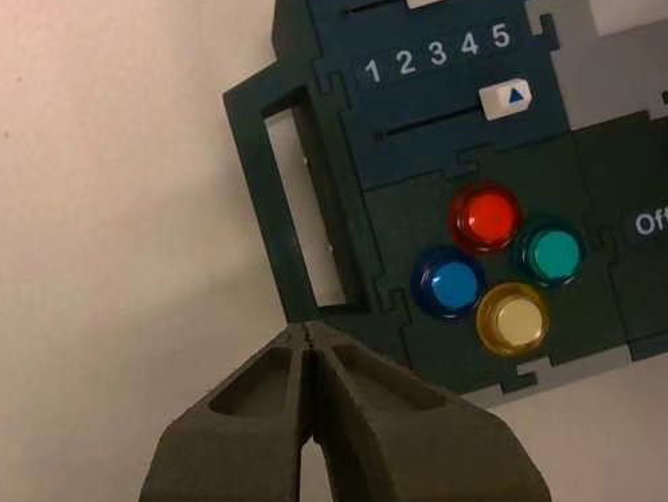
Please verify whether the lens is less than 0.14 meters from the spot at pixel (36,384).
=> no
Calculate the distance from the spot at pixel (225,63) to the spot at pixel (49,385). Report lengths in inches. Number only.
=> 8.4
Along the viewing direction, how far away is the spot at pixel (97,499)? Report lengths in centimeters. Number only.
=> 32.9
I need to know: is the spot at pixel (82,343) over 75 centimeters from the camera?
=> no
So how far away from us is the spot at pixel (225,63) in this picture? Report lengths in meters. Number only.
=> 0.331
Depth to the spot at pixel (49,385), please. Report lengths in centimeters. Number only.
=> 32.2
